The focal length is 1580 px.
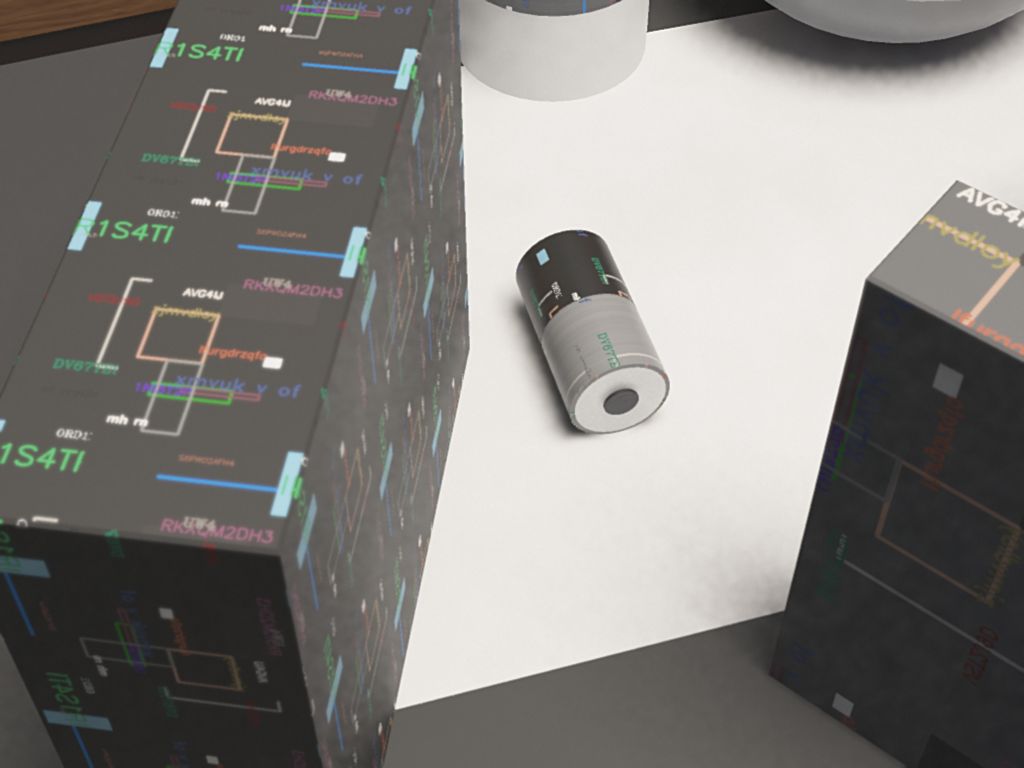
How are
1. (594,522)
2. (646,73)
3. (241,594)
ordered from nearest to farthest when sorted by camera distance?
(241,594)
(594,522)
(646,73)

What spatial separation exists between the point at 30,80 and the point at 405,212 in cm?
30.6

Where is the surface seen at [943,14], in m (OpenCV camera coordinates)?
(0.157, -0.134, 0.576)

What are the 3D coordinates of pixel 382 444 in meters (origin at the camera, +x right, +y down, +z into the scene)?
(-0.031, 0.014, 0.373)

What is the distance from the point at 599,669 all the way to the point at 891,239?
20.4 centimetres

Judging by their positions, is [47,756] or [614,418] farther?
[614,418]

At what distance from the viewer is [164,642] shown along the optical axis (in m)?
0.31

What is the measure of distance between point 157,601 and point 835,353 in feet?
0.96

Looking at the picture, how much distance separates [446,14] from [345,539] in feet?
0.47

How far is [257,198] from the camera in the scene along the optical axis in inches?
13.23

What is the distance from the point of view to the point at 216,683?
1.043 ft

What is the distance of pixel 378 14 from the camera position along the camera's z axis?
37.7 centimetres

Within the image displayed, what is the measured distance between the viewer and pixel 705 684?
0.45 meters

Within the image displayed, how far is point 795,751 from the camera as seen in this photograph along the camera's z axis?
43.3cm

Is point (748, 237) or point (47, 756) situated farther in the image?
point (748, 237)

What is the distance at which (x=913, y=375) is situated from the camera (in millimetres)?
332

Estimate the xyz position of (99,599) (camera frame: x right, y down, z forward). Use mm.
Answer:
(-78, 41, 299)

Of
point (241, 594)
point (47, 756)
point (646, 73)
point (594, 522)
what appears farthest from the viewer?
point (646, 73)

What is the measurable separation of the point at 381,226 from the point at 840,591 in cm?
15.1

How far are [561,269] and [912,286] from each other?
19.7 centimetres

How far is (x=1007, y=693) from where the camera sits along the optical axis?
379 mm

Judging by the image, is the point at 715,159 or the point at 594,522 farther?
the point at 715,159

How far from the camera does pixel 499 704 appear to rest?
1.452 feet
